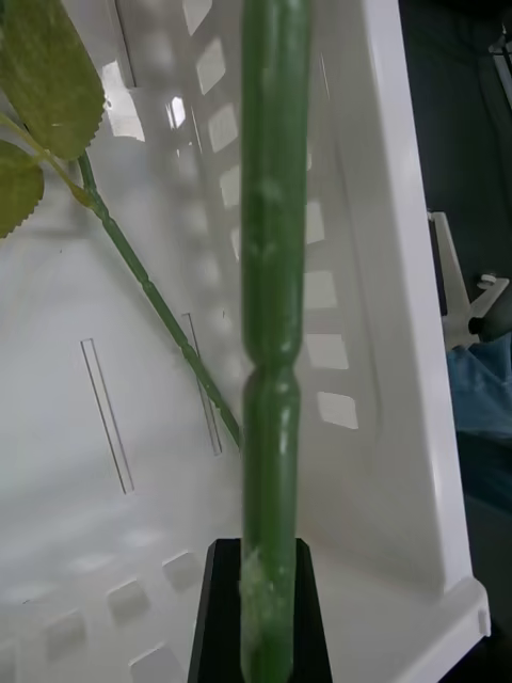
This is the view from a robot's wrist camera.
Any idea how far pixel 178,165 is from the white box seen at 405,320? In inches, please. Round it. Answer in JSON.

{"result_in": 5}

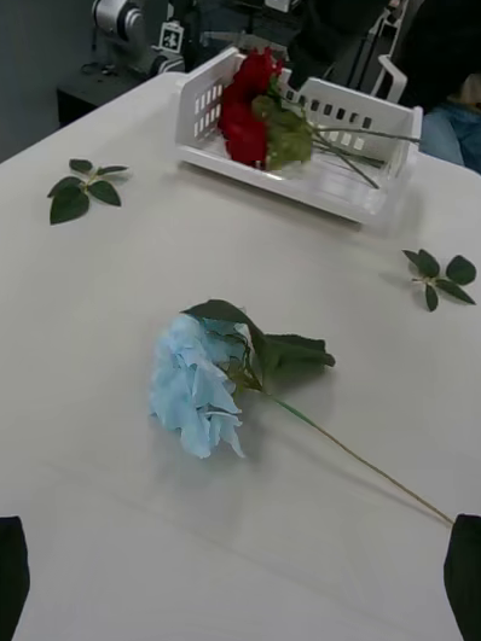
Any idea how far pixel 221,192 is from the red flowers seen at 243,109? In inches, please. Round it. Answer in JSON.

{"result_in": 7}

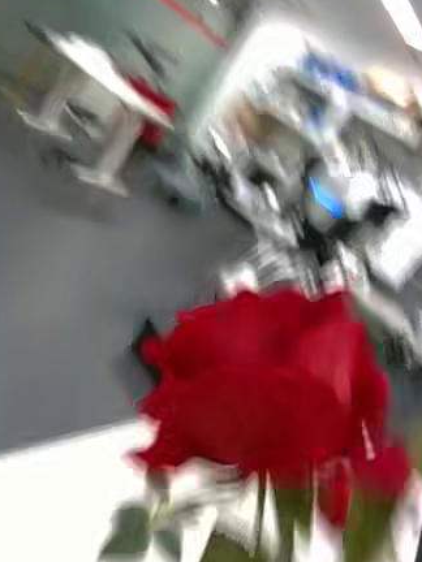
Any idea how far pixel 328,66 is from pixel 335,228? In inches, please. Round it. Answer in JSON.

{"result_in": 158}

